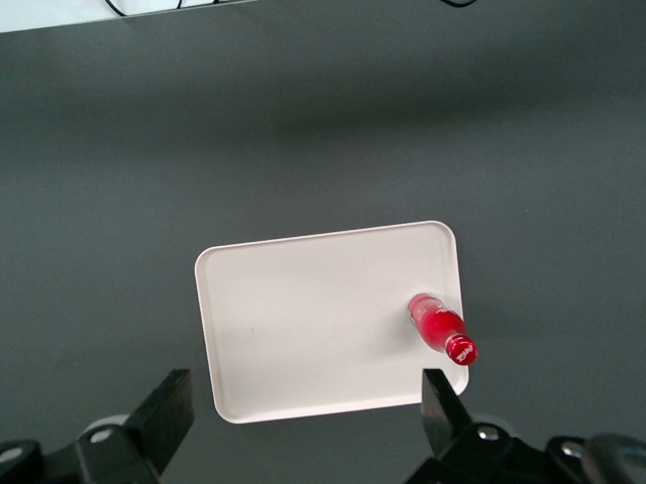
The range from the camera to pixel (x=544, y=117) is 56 cm.
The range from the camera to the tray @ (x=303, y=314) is 57 cm.
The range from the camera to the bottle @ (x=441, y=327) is 43 cm.
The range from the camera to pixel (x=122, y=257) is 56 cm.
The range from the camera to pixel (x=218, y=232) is 56 cm.
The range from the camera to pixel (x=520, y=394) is 58 cm.
